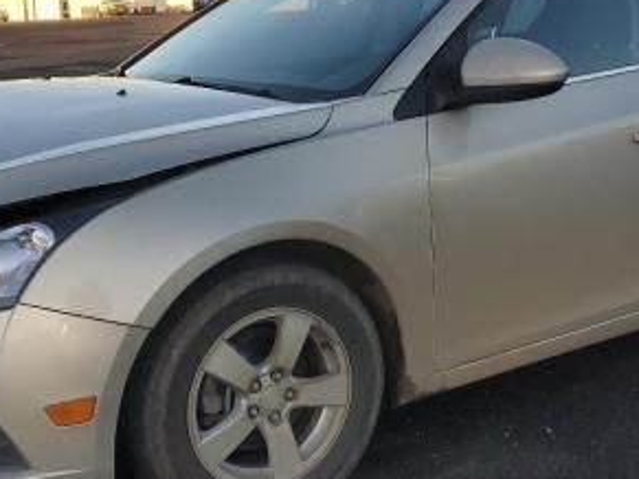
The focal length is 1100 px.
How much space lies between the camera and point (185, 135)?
293cm

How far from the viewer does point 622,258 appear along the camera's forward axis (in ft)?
12.0

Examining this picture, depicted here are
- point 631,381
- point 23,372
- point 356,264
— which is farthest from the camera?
point 631,381

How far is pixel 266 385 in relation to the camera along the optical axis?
3014 millimetres

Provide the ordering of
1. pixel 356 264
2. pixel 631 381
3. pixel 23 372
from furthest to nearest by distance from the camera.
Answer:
pixel 631 381 > pixel 356 264 > pixel 23 372

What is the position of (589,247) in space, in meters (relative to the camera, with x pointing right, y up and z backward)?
(0.88, -0.03, -3.56)

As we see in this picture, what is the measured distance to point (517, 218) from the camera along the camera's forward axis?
133 inches

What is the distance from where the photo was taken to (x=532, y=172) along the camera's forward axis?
3387mm

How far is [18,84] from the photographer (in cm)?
380

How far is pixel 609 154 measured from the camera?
357cm

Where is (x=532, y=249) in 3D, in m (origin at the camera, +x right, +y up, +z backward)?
(0.67, -0.03, -3.42)

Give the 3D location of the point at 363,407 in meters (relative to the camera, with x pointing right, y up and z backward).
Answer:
(0.13, -0.49, -3.20)

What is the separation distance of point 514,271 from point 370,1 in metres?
1.08

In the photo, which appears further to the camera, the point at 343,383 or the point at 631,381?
the point at 631,381

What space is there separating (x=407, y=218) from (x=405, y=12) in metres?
0.79

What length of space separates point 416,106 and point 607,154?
0.76 m

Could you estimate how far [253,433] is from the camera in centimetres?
306

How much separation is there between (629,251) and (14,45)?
34594mm

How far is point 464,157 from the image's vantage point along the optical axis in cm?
325

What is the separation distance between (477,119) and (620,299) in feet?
2.94

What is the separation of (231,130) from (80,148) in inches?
16.0

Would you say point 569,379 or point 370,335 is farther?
point 569,379

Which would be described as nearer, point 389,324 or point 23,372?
point 23,372
